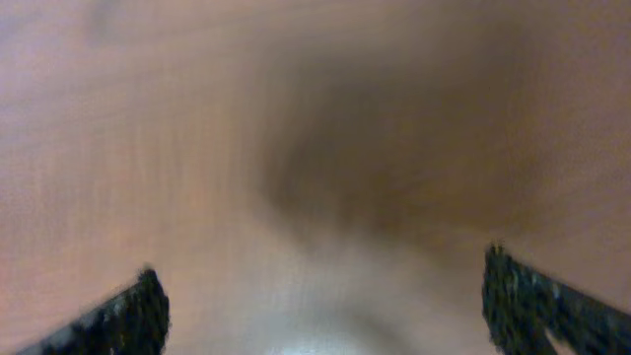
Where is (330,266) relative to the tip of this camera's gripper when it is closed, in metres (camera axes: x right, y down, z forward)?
(0.009, 0.007, 0.052)

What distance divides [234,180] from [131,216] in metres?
0.063

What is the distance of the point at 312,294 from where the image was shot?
148mm

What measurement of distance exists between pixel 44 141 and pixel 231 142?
4.86 inches

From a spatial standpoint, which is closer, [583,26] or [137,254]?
[583,26]

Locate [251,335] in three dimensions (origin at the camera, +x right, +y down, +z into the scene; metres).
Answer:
(-0.029, 0.076, 0.152)

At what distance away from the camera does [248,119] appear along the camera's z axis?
163 millimetres

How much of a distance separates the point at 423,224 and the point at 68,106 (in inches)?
8.30

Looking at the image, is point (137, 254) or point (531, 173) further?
point (137, 254)

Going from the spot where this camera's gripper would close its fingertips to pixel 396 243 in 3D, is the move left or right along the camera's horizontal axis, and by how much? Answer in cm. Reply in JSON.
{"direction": "right", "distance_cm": 3.8}

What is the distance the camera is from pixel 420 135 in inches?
5.67

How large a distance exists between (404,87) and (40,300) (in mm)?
230

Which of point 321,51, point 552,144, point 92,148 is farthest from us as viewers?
point 92,148

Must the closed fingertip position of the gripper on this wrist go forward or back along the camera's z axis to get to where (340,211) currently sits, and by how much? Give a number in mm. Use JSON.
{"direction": "forward", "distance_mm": 54}

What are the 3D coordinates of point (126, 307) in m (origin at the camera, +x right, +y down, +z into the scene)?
(-0.047, 0.033, 0.080)

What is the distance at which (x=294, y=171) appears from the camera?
0.155 meters

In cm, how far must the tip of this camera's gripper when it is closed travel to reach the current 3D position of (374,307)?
5.9

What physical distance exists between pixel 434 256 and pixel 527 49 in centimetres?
9.9

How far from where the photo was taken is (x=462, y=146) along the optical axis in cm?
13.9

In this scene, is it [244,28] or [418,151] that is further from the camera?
[244,28]

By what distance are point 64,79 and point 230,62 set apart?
11.0 centimetres

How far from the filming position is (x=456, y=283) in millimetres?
134

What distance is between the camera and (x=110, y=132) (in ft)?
0.595

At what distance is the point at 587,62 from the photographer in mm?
132

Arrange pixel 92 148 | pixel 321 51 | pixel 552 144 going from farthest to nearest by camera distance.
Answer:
pixel 92 148, pixel 321 51, pixel 552 144

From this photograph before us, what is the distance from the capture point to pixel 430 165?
142 millimetres

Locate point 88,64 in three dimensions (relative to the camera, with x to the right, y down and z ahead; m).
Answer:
(-0.134, -0.067, 0.190)
